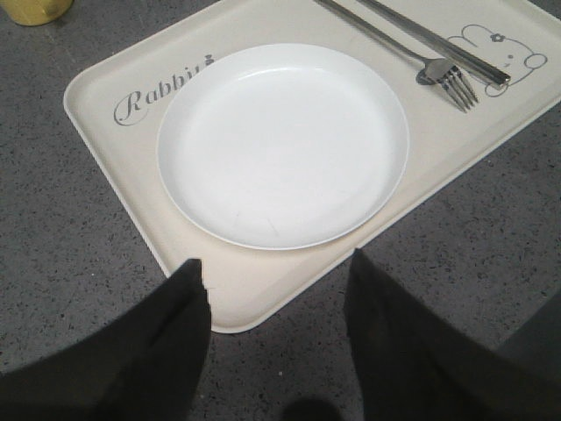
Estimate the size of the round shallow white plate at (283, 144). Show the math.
Real size ≈ 18.2 cm
Edge pixels: (158, 146), (408, 146)
Apparent size = 408 - 158 = 250 px
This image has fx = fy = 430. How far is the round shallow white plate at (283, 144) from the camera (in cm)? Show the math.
Depth = focal length × real size / apparent size = 430 × 18.2 / 250 = 31.3 cm
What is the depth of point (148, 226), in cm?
30.4
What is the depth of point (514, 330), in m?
0.255
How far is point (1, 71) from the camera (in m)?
0.399
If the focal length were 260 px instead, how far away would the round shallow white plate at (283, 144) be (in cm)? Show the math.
Depth = focal length × real size / apparent size = 260 × 18.2 / 250 = 18.9 cm
